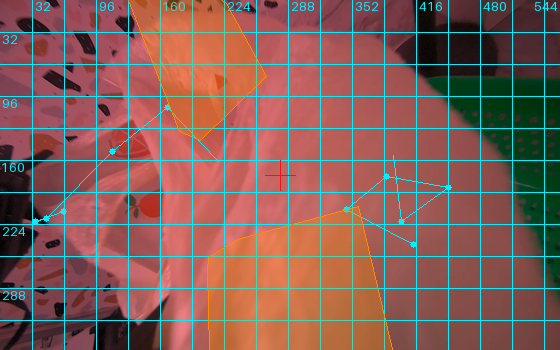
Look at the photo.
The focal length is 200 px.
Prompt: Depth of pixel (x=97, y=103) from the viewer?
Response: ~49.6 centimetres

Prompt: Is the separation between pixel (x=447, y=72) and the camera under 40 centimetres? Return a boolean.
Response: true

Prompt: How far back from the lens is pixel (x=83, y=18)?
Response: ~43.6 centimetres

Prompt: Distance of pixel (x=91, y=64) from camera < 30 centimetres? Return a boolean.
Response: false

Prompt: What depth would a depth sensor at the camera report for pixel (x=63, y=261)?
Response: ~55.2 centimetres

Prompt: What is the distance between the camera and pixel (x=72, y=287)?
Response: ~58.4 centimetres

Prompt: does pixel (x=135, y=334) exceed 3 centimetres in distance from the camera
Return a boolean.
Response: true

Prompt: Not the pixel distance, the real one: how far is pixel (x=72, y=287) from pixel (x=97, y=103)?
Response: ~51.9 centimetres

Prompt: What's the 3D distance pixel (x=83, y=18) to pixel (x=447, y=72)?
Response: ~69.5 centimetres

